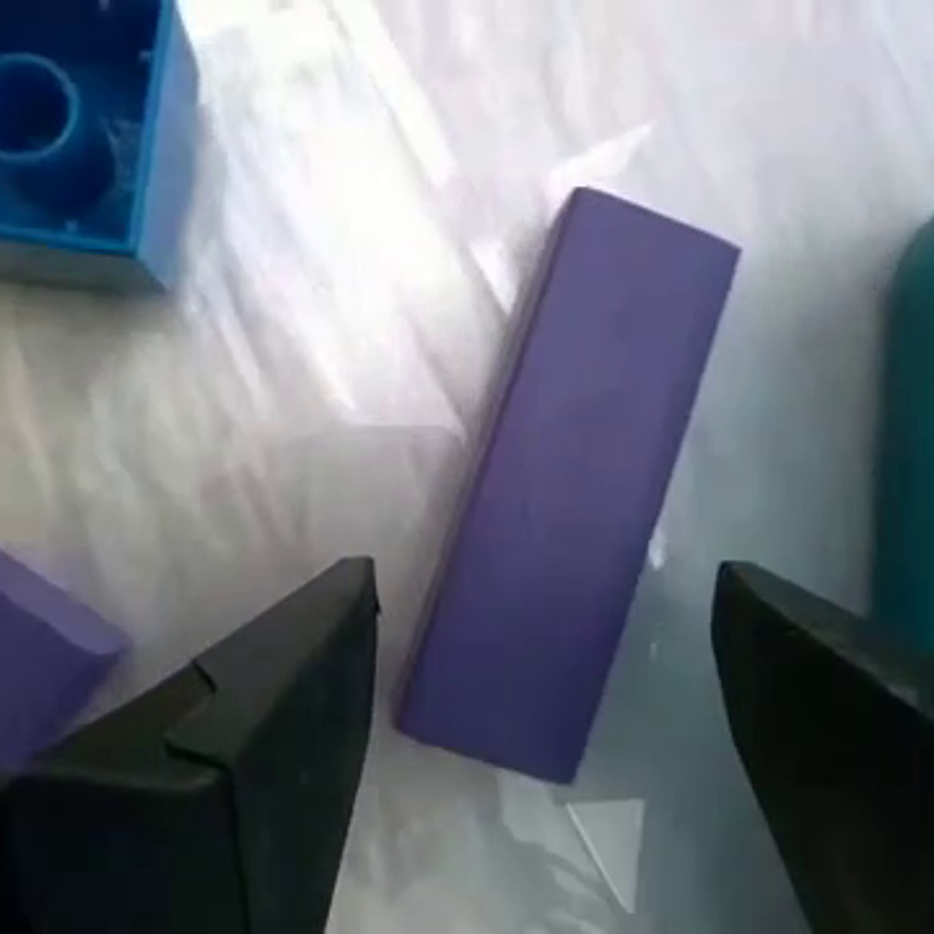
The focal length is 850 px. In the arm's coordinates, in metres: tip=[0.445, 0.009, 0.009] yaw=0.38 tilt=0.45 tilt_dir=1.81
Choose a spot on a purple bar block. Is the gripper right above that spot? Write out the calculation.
Purple bar block: pixel (572, 481)
Where the gripper would land: (540, 612)
Error right in the image ≈ 0.003 m
Error up in the image ≈ 0.017 m
Image right, in the arm's axes = (cos(yaw), sin(yaw)) = (cos(0.38), sin(0.38)) = (0.929, 0.371)
Image up, in the arm's axes = (-sin(yaw), cos(yaw)) = (-0.371, 0.929)
Move = error right * image right + error up * image up = 0.003 * (0.929, 0.371) + 0.017 * (-0.371, 0.929) = (-0.004, 0.017) m
Goal = tip + move = (0.445, 0.009) + (-0.004, 0.017) = (0.441, 0.026) m
Length of the move = sqrt((-0.004)^2 + 0.017^2) = 0.017 m
Lined up (within 0.02 m)? 0.017 < 0.02, so yes
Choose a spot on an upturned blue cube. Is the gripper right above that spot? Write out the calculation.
Upturned blue cube: pixel (22, 131)
Where the gripper would land: (540, 612)
Error right in the image ≈ -0.066 m
Error up in the image ≈ 0.060 m
Image right, in the arm's axes = (cos(yaw), sin(yaw)) = (cos(0.38), sin(0.38)) = (0.929, 0.371)
Image up, in the arm's axes = (-sin(yaw), cos(yaw)) = (-0.371, 0.929)
Move = error right * image right + error up * image up = -0.066 * (0.929, 0.371) + 0.060 * (-0.371, 0.929) = (-0.084, 0.031) m
Goal = tip + move = (0.445, 0.009) + (-0.084, 0.031) = (0.361, 0.040) m
Length of the move = sqrt((-0.084)^2 + 0.031^2) = 0.090 m
Lined up (within 0.02 m)? 0.090 >= 0.02, so no
